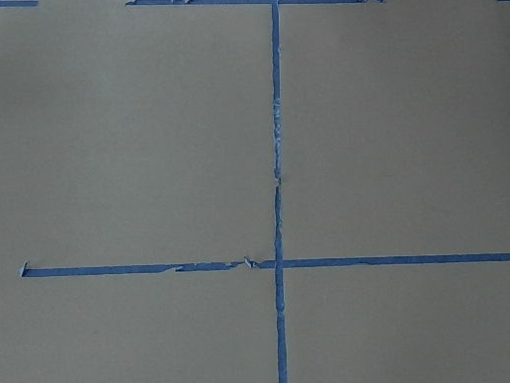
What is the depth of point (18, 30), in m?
0.958
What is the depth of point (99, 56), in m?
0.945
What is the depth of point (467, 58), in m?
0.968
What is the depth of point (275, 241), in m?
0.846
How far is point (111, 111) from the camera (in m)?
0.916
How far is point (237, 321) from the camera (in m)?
0.808
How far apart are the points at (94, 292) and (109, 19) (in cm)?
39.8
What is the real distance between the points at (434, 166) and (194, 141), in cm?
31.8
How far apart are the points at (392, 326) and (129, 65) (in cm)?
50.1
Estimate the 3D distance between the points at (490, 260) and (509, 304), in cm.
5.7
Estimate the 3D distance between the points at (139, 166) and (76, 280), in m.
0.163
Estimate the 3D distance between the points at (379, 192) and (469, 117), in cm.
17.1
